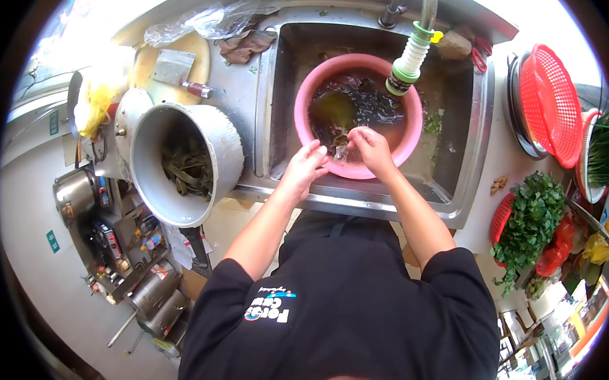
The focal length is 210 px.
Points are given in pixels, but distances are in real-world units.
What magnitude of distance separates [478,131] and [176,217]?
78.7 cm

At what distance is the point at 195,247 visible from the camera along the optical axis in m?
0.467

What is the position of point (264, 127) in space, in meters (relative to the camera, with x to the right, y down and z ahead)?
(-0.097, -0.152, 0.481)

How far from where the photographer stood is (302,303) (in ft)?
0.753

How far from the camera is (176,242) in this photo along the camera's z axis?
1.812 meters

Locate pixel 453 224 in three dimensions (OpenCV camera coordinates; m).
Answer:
(0.419, 0.094, 0.468)

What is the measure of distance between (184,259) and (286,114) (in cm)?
201.1

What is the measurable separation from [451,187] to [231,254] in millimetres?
565

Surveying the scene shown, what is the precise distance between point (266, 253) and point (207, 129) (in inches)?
10.28

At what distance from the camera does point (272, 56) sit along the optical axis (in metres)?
0.415

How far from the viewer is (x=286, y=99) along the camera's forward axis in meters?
0.584

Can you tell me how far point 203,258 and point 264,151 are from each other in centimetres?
32.4

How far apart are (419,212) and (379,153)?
14.1cm

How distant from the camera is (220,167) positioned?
14.90 inches

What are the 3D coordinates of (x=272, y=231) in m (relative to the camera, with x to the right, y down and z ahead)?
(-0.061, 0.078, 0.383)

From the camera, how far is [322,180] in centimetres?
59.0

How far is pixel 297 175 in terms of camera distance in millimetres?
397

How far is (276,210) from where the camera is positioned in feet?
1.253
